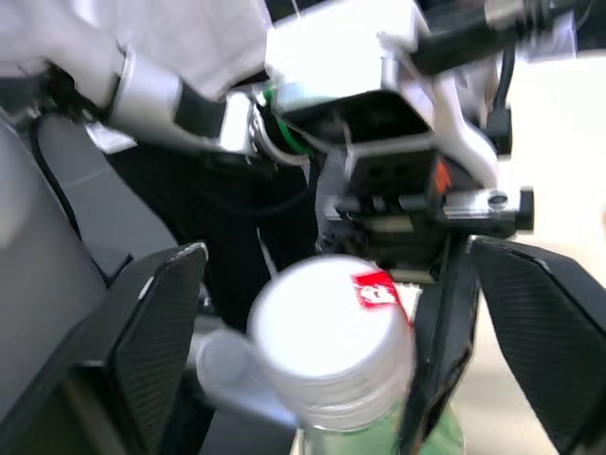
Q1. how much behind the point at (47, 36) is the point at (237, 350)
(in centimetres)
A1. 22.3

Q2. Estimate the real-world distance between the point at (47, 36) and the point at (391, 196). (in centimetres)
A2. 23.3

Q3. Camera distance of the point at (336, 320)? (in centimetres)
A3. 8.4

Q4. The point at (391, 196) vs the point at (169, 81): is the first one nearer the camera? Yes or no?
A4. Yes

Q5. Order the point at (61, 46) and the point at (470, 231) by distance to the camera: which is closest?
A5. point at (470, 231)

